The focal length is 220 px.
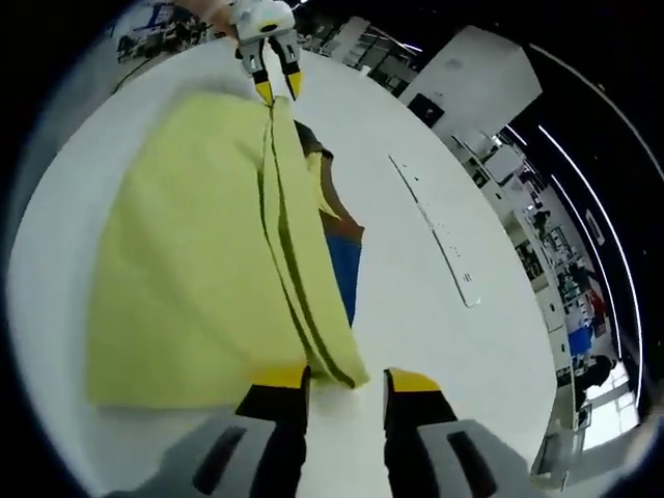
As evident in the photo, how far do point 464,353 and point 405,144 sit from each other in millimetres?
473

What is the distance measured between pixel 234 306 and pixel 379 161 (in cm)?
31.0

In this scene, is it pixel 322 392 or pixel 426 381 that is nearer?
pixel 426 381

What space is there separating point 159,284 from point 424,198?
0.371 meters

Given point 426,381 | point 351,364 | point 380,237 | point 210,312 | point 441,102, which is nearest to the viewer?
point 426,381

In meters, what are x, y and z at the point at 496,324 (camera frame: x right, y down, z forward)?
(0.249, 0.096, 0.284)

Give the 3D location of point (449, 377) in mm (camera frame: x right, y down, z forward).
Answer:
(107, 113, 181)

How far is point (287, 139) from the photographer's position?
0.218 metres

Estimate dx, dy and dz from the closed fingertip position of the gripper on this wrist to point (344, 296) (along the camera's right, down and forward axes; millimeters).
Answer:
(-10, -32, 33)

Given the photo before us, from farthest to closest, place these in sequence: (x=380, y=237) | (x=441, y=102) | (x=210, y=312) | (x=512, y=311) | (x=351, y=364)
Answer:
1. (x=441, y=102)
2. (x=512, y=311)
3. (x=380, y=237)
4. (x=351, y=364)
5. (x=210, y=312)

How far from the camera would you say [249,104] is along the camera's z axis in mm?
229

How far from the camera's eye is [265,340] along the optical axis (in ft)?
0.379

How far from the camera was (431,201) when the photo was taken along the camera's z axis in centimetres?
35.3

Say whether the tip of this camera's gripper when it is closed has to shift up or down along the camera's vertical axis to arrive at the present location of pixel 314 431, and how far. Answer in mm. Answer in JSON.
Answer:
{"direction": "down", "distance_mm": 46}

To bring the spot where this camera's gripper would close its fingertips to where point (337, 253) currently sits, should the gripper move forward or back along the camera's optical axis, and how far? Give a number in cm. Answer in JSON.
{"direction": "forward", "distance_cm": 4.8}

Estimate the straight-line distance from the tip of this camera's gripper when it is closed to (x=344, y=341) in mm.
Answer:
17

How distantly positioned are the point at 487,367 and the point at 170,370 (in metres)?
0.326

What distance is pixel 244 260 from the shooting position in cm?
13.4

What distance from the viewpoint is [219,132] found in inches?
7.06

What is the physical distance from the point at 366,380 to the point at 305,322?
57 millimetres

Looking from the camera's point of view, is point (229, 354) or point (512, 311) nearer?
point (229, 354)

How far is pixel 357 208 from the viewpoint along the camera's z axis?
229 millimetres

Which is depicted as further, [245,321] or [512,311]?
[512,311]

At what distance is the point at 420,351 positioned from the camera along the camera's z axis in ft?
0.586

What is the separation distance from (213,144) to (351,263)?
7.17 inches

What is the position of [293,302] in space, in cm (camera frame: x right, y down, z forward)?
(-3.2, 2.4, 13.7)

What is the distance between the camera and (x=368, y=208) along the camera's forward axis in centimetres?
24.0
